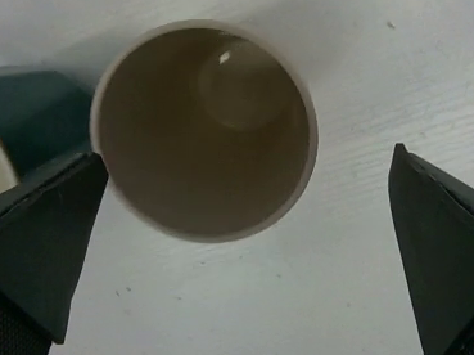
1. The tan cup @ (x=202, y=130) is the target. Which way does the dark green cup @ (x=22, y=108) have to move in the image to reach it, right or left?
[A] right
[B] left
[A] right
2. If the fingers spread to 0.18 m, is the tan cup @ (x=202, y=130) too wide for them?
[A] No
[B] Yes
[A] No
